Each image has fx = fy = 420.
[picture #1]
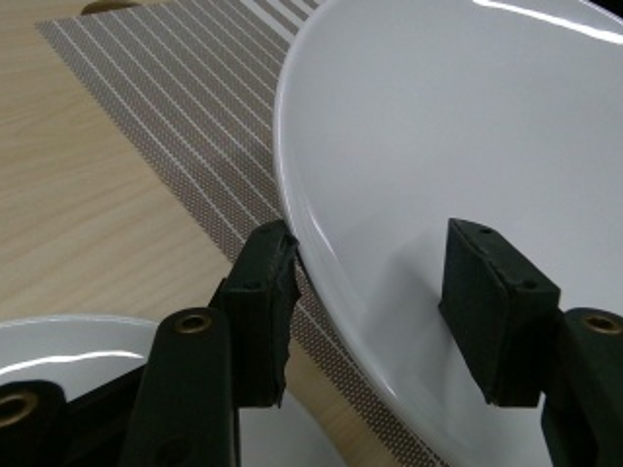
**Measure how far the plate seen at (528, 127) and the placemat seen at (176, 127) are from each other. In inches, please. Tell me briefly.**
Around 7.6 in.

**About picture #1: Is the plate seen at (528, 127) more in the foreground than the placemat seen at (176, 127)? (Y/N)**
Y

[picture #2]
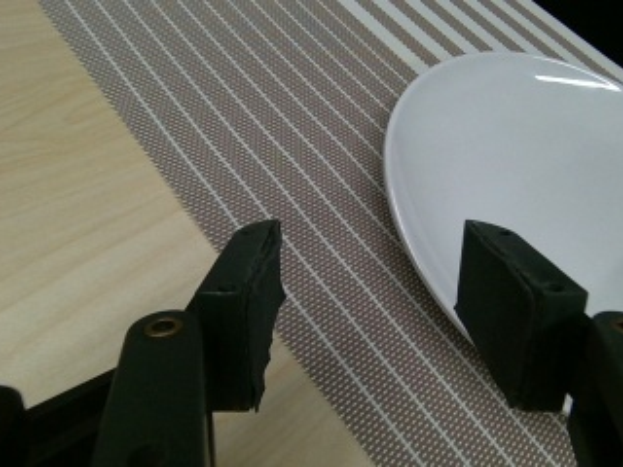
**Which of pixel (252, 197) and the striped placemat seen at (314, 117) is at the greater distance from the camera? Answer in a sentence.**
My answer is the striped placemat seen at (314, 117).

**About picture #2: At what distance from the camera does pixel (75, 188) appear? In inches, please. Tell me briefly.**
Close to 6.6 in.

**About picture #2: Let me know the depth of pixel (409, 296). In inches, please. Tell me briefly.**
About 6.5 in.

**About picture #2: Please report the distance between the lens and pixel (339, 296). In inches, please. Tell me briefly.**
Roughly 6.4 in from the viewpoint.

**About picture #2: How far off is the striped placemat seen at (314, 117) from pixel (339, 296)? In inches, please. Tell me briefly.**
Just about 3.7 in.

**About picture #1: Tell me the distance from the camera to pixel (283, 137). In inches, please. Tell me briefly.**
Approximately 3.8 in.

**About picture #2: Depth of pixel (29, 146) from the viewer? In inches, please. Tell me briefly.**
About 6.9 in.

